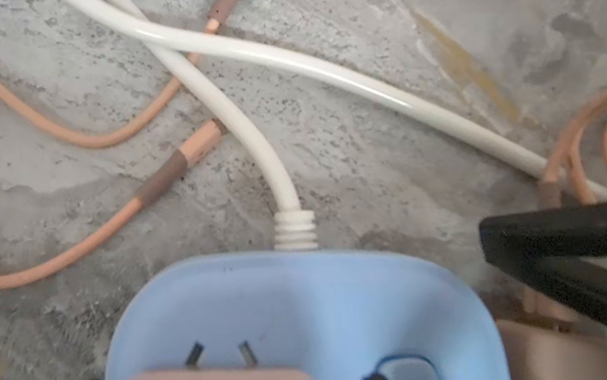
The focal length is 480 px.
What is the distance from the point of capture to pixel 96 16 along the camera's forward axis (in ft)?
0.46

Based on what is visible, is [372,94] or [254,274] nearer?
[254,274]

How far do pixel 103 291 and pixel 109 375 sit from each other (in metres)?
0.03

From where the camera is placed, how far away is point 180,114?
0.15 meters

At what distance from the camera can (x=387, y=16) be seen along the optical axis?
0.16 meters

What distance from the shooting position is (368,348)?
0.402 feet

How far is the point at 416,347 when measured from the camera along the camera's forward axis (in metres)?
0.12

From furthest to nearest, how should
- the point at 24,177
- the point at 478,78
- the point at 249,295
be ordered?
1. the point at 478,78
2. the point at 24,177
3. the point at 249,295

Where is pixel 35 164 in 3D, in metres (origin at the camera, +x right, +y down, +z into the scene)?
(-0.084, -0.007, 0.140)

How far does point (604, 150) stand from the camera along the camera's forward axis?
0.543 ft

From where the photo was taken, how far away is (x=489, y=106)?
0.17m

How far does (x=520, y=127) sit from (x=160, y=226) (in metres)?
0.12

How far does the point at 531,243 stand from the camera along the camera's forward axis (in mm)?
130

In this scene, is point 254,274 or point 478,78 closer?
point 254,274

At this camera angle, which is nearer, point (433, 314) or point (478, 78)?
point (433, 314)

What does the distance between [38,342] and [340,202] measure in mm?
98

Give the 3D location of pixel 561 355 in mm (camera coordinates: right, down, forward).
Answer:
(62, 37, 135)

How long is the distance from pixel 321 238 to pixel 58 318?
82mm

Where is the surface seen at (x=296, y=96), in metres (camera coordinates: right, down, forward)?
(-0.003, -0.029, 0.156)

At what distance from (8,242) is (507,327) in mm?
146

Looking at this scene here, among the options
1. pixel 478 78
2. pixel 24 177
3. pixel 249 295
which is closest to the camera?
pixel 249 295

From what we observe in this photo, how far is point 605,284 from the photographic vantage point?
134 mm

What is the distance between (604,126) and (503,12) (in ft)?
0.15
